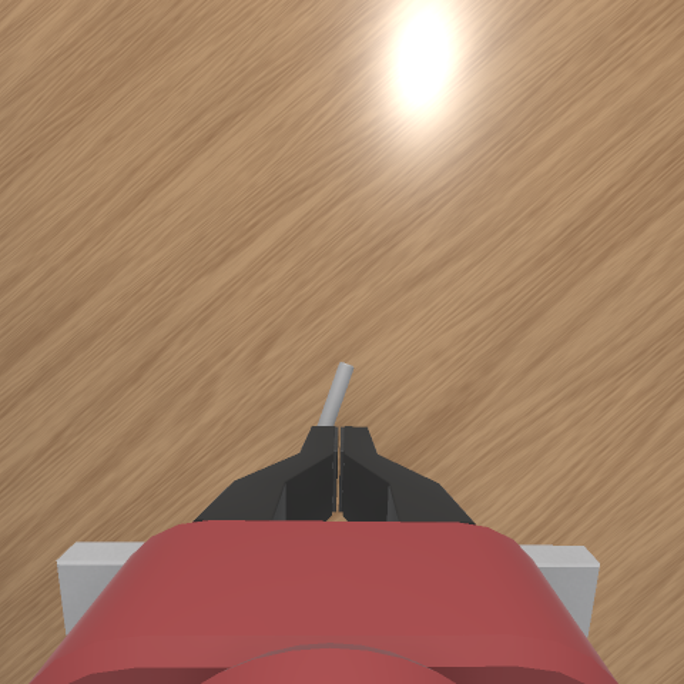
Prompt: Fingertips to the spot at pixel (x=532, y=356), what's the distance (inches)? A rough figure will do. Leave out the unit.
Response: 3

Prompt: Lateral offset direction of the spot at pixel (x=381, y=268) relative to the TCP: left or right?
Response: right

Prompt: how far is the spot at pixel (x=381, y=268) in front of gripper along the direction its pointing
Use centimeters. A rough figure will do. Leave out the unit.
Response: 3

